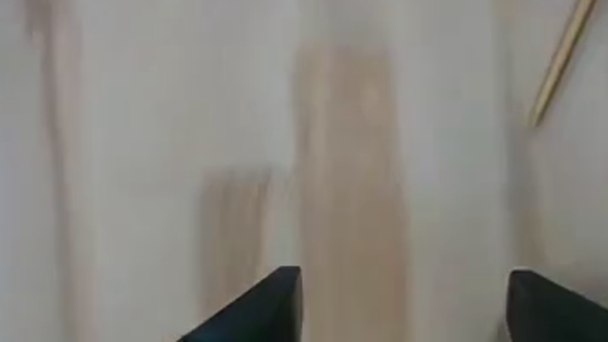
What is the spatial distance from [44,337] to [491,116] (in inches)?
8.16

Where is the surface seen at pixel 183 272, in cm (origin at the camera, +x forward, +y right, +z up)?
(23.5, -4.9, -4.2)

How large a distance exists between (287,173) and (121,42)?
0.293 ft

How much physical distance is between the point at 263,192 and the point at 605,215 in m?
0.142

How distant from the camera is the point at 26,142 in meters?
0.246

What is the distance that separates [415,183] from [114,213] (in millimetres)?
125

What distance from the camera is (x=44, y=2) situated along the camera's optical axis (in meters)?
0.249

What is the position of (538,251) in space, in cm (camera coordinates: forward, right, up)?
(22.1, 9.7, -3.3)

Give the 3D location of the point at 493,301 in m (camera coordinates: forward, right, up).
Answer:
(0.222, 0.078, -0.054)

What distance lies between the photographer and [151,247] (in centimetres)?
23.7

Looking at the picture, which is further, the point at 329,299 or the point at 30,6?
the point at 30,6

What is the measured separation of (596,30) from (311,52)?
0.392 ft

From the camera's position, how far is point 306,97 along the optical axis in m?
0.235

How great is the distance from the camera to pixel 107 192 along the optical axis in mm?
241

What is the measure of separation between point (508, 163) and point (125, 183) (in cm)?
16.0

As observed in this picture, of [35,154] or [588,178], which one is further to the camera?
[35,154]

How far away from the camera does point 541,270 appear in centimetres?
22.1

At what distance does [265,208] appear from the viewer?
234 mm

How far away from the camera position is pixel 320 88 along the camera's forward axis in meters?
0.235

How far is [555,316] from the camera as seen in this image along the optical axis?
0.266ft
